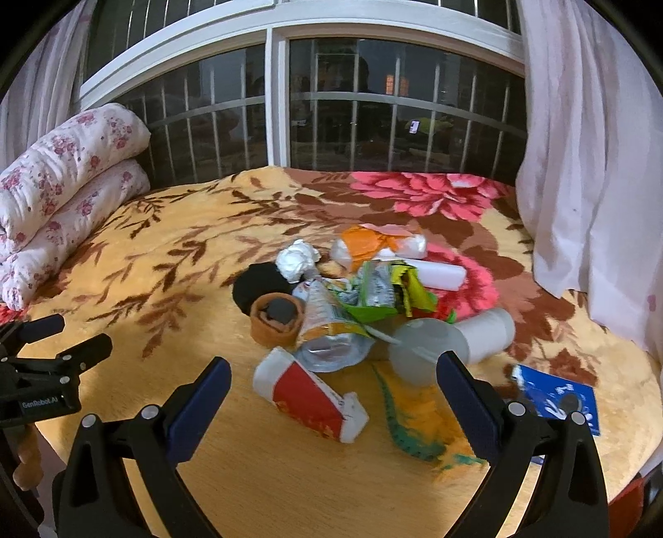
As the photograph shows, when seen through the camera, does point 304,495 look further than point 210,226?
No

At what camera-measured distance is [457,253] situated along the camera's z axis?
0.364 meters

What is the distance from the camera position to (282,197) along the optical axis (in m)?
0.495

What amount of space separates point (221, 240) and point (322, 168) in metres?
0.454

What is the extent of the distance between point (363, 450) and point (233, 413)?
0.335ft

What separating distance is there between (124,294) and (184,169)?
0.663 m

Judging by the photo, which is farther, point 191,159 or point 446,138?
point 191,159

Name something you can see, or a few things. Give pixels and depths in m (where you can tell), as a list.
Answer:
- green toy dinosaur (410, 431): 0.142 m
- blue packet (557, 397)
- white bottle (481, 335): 0.203 m
- white tissue ball (296, 261): 0.263 m
- crumpled foil packet (332, 331): 0.182 m
- orange wrapper (365, 242): 0.278 m

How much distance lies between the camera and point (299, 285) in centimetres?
26.3

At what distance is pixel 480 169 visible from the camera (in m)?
0.616

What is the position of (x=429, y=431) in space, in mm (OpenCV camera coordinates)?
(61, 93, 137)

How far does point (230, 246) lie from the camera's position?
36.1 centimetres

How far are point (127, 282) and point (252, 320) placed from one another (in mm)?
256

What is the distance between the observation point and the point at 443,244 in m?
0.381

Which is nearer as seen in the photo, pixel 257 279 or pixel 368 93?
pixel 257 279

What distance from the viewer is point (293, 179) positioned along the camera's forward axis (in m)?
0.560

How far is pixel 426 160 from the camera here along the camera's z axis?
2.090 ft

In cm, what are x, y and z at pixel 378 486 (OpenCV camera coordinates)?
(2.9, 13.0, 12.7)
